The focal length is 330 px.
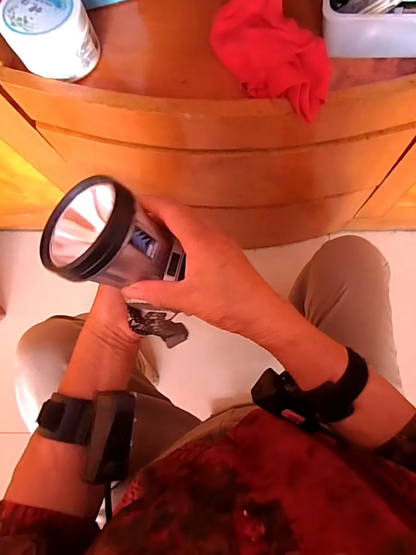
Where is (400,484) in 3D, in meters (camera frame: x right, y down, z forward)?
(0.134, 0.144, 0.219)

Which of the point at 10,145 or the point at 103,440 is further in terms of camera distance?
the point at 10,145

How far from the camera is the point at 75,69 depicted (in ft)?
1.376

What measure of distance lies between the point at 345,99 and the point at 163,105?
8.54 inches

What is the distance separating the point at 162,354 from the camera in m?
0.825

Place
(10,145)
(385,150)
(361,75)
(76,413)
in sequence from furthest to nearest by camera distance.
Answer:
(10,145)
(385,150)
(361,75)
(76,413)

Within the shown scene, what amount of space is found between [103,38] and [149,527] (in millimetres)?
548

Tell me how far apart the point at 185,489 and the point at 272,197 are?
0.462 meters

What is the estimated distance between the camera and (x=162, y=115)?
16.36 inches

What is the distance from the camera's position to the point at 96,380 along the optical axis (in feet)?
1.071

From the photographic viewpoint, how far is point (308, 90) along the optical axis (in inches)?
14.21

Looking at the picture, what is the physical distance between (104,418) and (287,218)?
2.181 ft

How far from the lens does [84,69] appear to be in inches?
16.65

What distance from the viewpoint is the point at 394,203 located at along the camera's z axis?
66.8cm

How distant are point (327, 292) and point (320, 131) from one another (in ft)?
0.691

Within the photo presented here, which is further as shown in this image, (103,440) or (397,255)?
(397,255)

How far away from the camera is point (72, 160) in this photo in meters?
0.558

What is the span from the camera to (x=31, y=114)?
0.481m

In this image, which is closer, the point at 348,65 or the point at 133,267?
the point at 133,267

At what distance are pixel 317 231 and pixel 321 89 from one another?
1.551 feet

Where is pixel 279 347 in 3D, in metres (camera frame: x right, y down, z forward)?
(0.058, 0.056, 0.261)

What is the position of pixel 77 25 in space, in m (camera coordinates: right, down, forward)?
(-0.144, -0.284, 0.390)

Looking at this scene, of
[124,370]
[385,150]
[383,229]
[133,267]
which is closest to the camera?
[133,267]
